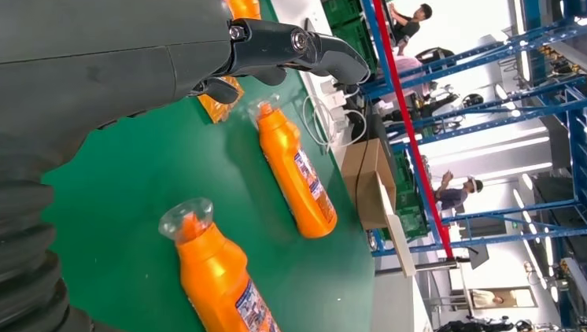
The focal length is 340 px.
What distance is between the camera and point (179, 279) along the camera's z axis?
379 mm

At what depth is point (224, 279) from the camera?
1.193 feet

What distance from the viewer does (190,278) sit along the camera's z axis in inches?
14.20

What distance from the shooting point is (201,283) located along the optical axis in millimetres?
358

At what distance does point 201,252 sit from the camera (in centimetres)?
35.7

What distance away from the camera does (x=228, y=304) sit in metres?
0.36
